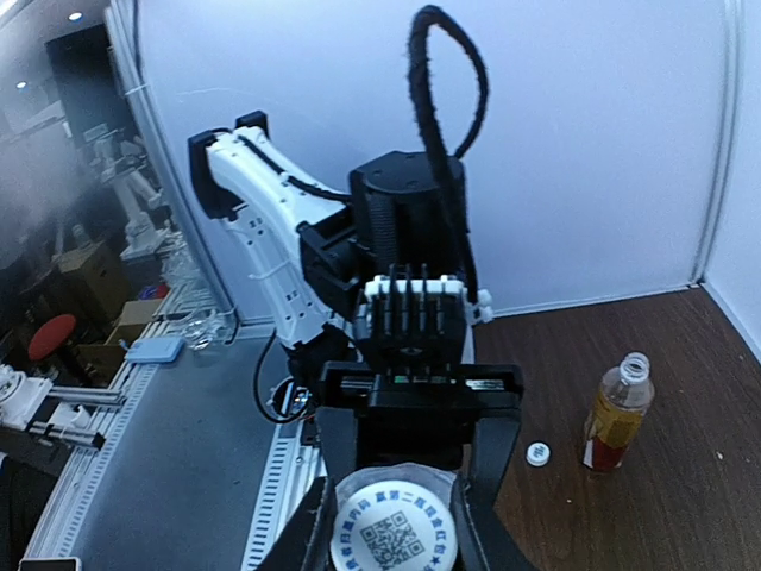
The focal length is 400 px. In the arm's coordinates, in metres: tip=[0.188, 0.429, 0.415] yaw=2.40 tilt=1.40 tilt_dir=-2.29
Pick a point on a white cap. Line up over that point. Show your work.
White cap: at (395, 524)
Where the gripper would land: (392, 499)
Offset right in the picture ≈ 0.001 m
Offset up in the picture ≈ -0.010 m
Picture right, in the arm's axes = (cos(yaw), sin(yaw)) = (cos(2.40), sin(2.40)) = (-0.737, 0.675)
Picture up, in the arm's axes = (-sin(yaw), cos(yaw)) = (-0.675, -0.737)
Move = offset right × picture right + offset up × picture up = 0.001 × (-0.737, 0.675) + (-0.010) × (-0.675, -0.737) = (0.006, 0.008) m
Target = tip + move = (0.188, 0.429) + (0.006, 0.008) = (0.194, 0.437) m
Length of the move = √(0.006² + 0.008²) = 0.010 m
Lined up already (within 0.02 m)? 0.010 < 0.02, so yes
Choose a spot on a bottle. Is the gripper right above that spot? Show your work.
Bottle: at (627, 391)
Where the gripper would land: (392, 499)
Offset right in the picture ≈ 0.217 m
Offset up in the picture ≈ 0.192 m
Picture right, in the arm's axes = (cos(yaw), sin(yaw)) = (cos(2.40), sin(2.40)) = (-0.737, 0.675)
Picture up, in the arm's axes = (-sin(yaw), cos(yaw)) = (-0.675, -0.737)
Move = offset right × picture right + offset up × picture up = 0.217 × (-0.737, 0.675) + 0.192 × (-0.675, -0.737) = (-0.290, 0.005) m
Target = tip + move = (0.188, 0.429) + (-0.290, 0.005) = (-0.102, 0.434) m
Length of the move = √((-0.290)² + 0.005²) = 0.290 m
Lined up (within 0.02 m)? 0.290 ≥ 0.02, so no
